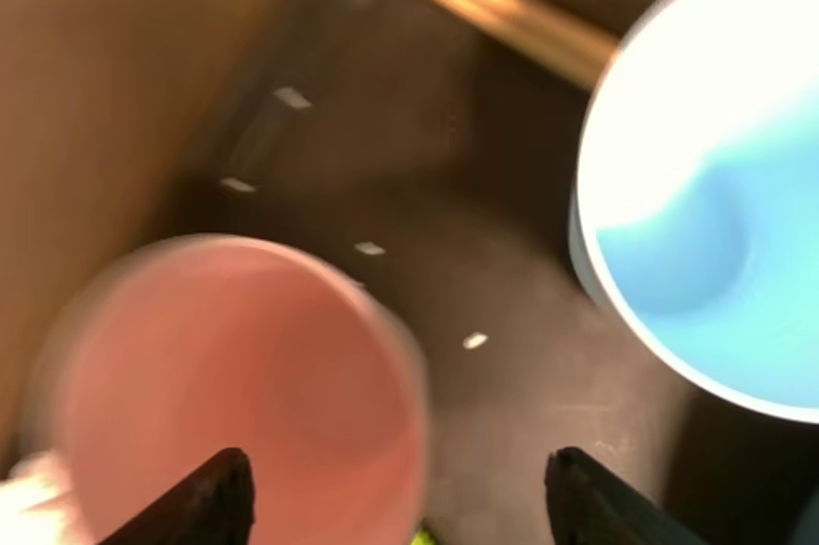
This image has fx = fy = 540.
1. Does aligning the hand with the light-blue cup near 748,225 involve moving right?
Yep
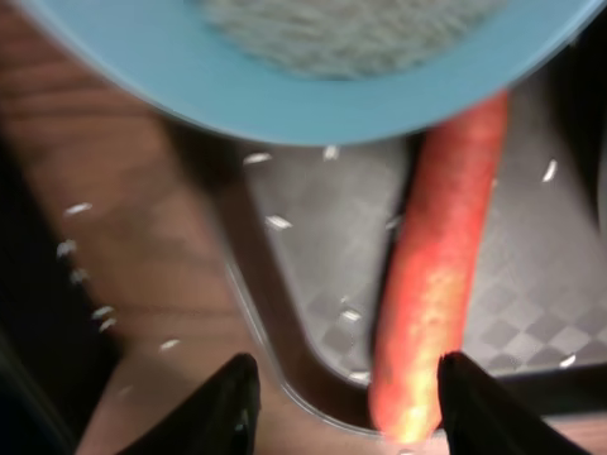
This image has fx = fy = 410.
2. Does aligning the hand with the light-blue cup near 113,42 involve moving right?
Nope
